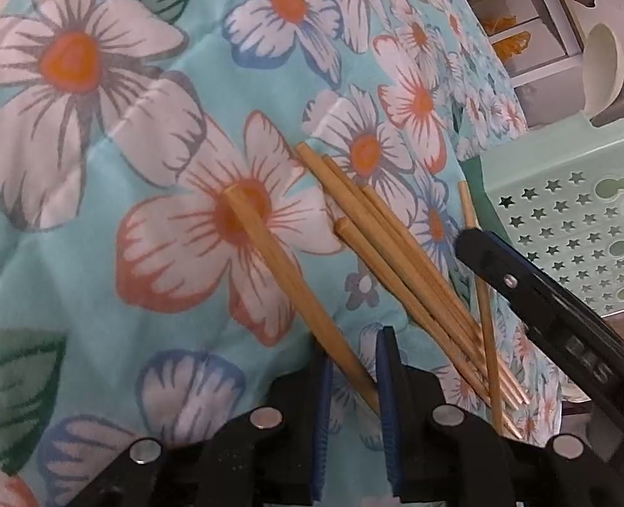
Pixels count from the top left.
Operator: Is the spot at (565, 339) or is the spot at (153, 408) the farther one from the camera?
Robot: The spot at (565, 339).
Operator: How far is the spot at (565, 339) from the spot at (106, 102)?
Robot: 0.152 metres.
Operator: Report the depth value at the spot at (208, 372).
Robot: 0.082 metres.
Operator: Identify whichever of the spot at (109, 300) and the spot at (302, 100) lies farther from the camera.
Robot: The spot at (302, 100).
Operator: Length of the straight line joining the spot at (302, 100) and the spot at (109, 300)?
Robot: 0.087 metres.
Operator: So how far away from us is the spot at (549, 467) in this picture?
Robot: 0.056 metres.
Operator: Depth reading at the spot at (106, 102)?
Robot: 0.072 metres.
